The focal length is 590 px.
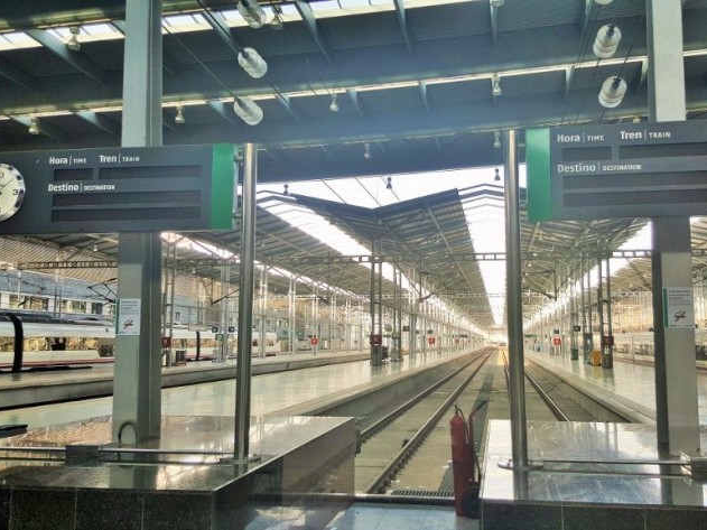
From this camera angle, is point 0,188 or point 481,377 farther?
point 481,377

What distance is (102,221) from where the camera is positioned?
4588 millimetres

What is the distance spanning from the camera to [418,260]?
3813cm

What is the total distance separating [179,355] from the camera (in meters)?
33.4

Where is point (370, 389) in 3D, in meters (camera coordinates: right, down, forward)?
(0.50, 3.63, 17.20)

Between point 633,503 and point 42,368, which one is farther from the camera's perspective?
point 42,368

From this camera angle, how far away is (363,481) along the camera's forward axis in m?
9.96

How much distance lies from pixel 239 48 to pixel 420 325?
1861 inches

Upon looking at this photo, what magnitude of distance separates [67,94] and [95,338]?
63.0 feet

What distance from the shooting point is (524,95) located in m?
11.1

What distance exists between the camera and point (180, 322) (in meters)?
39.7

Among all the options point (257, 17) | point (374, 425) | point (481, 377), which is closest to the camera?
point (257, 17)

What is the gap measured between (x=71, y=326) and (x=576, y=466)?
84.7 ft

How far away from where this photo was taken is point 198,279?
42184 millimetres

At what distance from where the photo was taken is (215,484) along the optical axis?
326 centimetres

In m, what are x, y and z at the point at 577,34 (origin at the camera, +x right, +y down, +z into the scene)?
(3.45, -3.55, 8.87)

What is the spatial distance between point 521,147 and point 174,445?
133 inches

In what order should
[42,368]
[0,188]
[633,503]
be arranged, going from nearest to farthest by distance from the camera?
1. [633,503]
2. [0,188]
3. [42,368]

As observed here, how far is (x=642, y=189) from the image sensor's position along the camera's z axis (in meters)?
3.95

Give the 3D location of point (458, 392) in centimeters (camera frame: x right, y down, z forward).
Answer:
(473, 572, 2615)

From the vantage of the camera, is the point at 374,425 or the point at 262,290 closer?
the point at 374,425

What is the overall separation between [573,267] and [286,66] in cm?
3321

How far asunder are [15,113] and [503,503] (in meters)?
11.4
